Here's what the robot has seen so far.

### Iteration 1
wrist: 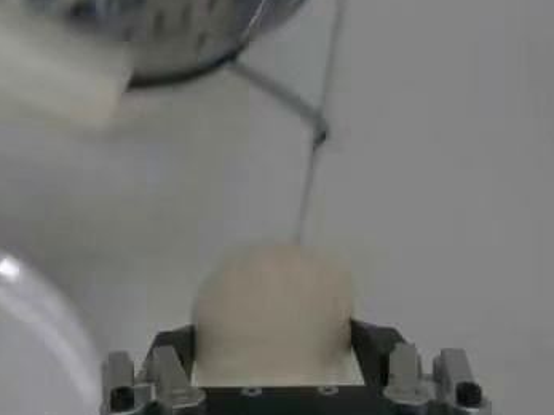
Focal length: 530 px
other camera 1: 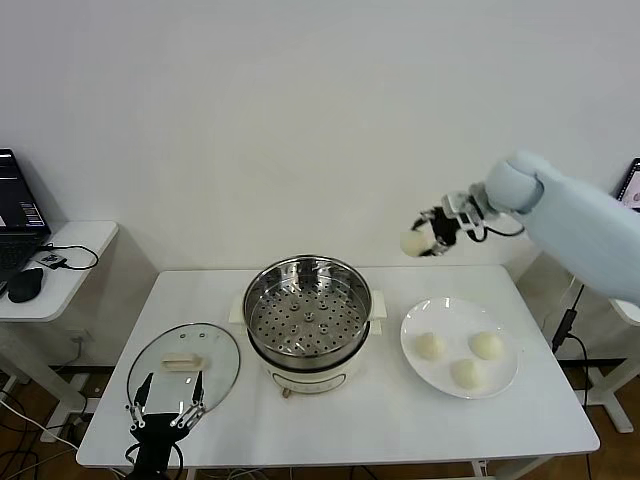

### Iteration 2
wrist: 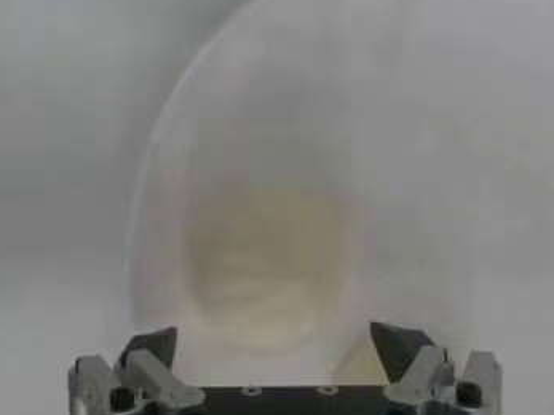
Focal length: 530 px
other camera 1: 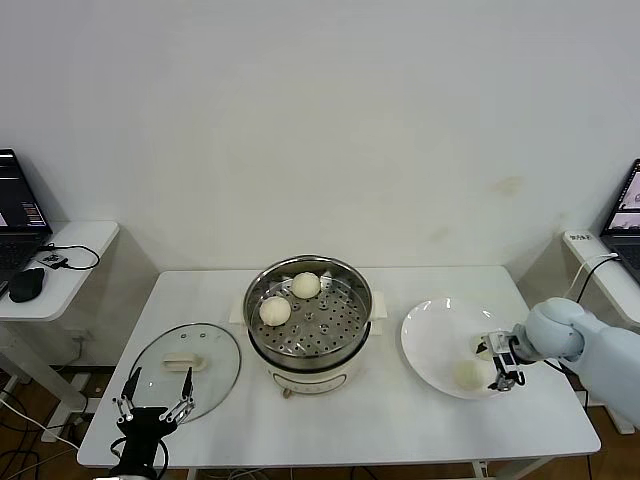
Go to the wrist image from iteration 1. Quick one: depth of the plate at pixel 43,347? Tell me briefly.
Roughly 16 inches.

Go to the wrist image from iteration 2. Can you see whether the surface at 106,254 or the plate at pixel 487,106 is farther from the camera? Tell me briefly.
It would be the plate at pixel 487,106.

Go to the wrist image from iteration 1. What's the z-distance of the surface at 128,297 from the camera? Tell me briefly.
18 inches, roughly.

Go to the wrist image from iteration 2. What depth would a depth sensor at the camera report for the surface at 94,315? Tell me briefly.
Maybe 10 inches.

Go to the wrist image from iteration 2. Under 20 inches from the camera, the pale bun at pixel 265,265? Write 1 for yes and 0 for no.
1

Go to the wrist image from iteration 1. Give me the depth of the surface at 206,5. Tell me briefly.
Looks like 15 inches.

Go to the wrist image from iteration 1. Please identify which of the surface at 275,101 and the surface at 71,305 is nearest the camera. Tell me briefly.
The surface at 71,305, by the look of it.

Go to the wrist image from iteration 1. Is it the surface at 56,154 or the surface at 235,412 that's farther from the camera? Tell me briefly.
It would be the surface at 56,154.

